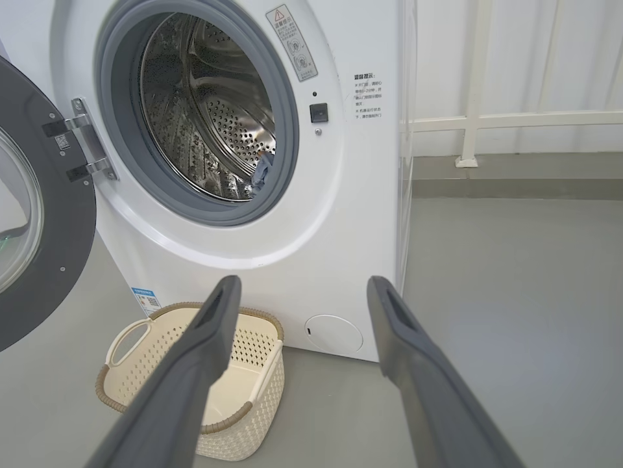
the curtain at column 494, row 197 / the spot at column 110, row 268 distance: Not visible.
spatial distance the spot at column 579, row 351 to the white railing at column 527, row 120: 29.8 inches.
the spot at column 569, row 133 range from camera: 42.0 inches.
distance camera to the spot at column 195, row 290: 24.1 inches.
